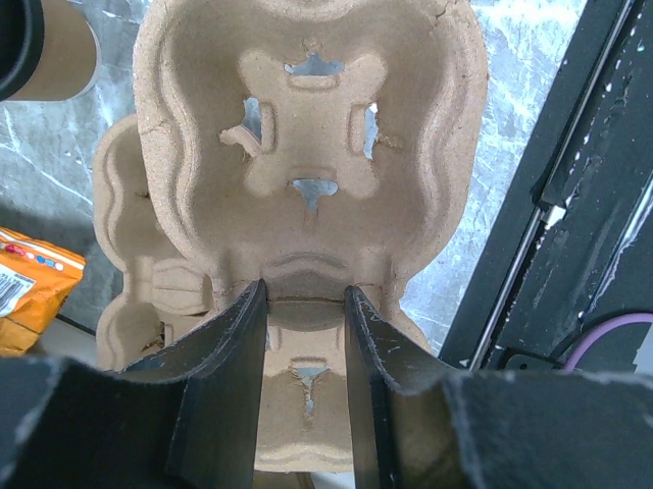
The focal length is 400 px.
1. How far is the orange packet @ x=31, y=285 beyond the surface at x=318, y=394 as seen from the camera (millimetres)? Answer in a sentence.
Subtracting the depth of the surface at x=318, y=394 from that of the orange packet @ x=31, y=285 gives 69 millimetres.
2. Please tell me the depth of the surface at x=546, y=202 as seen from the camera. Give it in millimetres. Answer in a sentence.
Relative to the camera, the surface at x=546, y=202 sits at a depth of 310 millimetres.
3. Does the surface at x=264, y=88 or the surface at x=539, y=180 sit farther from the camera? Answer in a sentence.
Between the surface at x=264, y=88 and the surface at x=539, y=180, the object deeper in the scene is the surface at x=539, y=180.
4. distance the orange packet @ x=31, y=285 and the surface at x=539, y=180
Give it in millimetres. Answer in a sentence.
The real-world distance between the orange packet @ x=31, y=285 and the surface at x=539, y=180 is approximately 369 millimetres.
